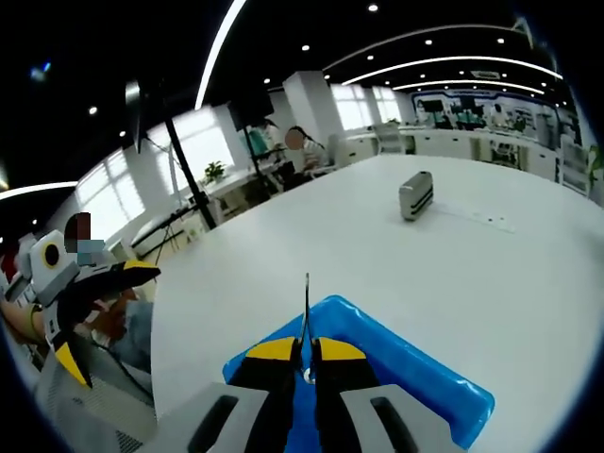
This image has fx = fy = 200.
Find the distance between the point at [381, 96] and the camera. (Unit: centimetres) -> 490.7
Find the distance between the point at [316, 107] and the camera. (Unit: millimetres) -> 3233
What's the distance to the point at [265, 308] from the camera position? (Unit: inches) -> 10.0
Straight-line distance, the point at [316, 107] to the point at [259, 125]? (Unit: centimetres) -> 228.9
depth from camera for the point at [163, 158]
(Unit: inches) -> 116.9
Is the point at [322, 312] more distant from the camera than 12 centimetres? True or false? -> true
